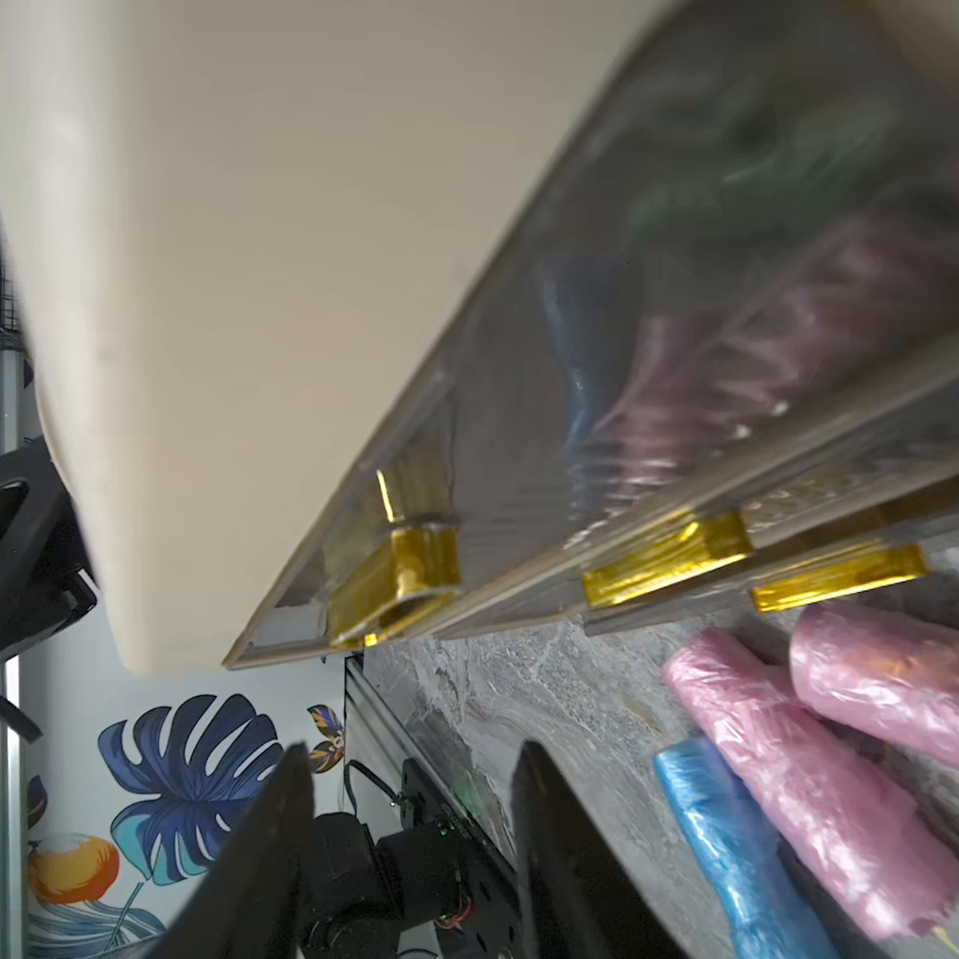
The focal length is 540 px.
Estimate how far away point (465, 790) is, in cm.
46.9
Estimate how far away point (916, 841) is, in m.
0.180
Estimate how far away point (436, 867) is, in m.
0.444
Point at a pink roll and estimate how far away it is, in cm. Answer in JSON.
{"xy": [842, 813], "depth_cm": 18.9}
